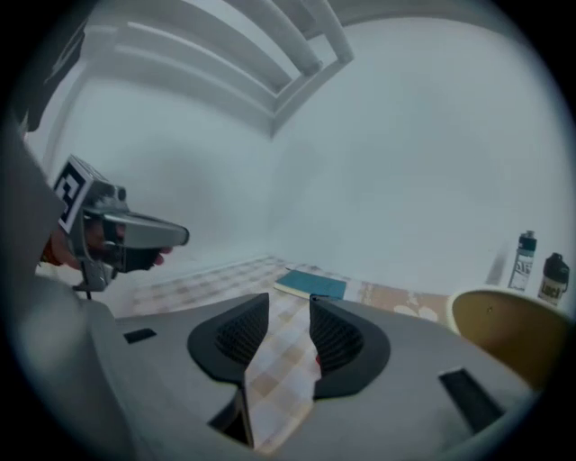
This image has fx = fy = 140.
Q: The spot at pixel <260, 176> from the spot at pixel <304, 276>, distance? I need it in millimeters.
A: 549 millimeters
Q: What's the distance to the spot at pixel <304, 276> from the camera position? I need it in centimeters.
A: 48.0 centimeters
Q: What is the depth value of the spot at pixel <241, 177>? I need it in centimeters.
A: 60.8 centimeters
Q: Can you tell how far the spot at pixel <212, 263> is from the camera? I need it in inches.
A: 21.1 inches
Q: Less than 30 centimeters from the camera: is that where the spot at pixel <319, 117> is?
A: no
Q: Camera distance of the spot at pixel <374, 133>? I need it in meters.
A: 0.407 meters
